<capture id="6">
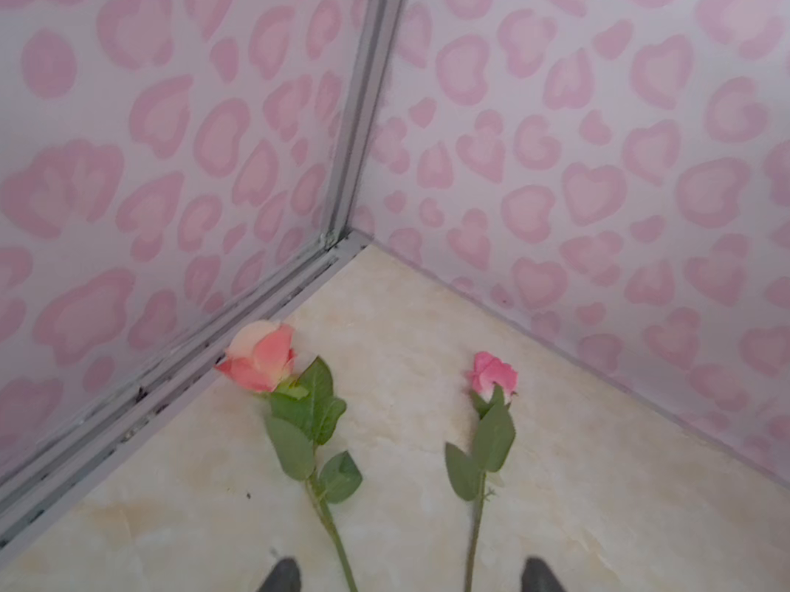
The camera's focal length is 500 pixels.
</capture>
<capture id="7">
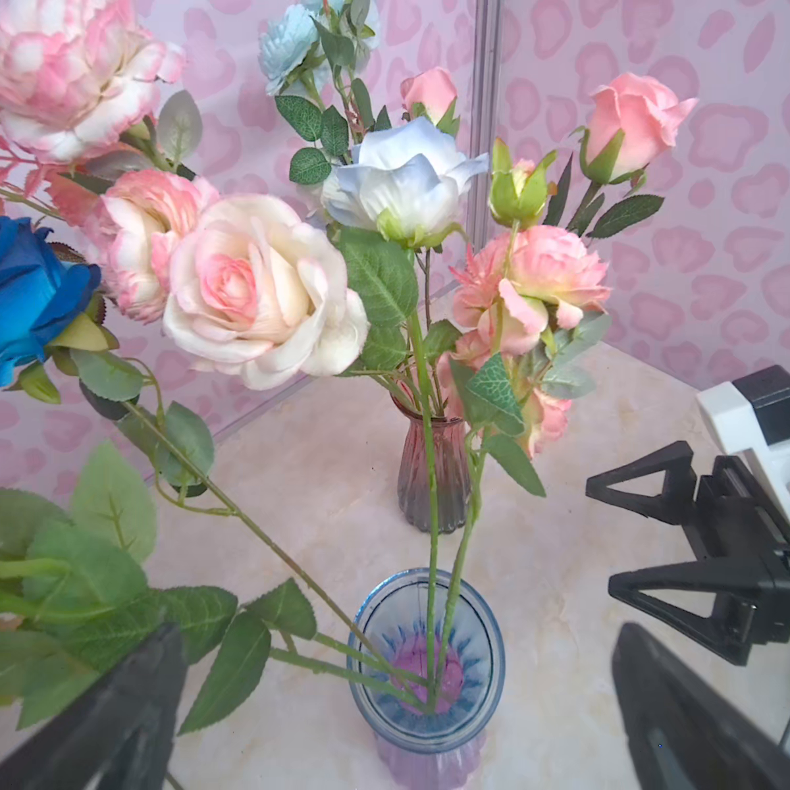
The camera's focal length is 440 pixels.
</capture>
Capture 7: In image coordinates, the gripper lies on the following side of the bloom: right.
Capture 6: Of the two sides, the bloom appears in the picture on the left.
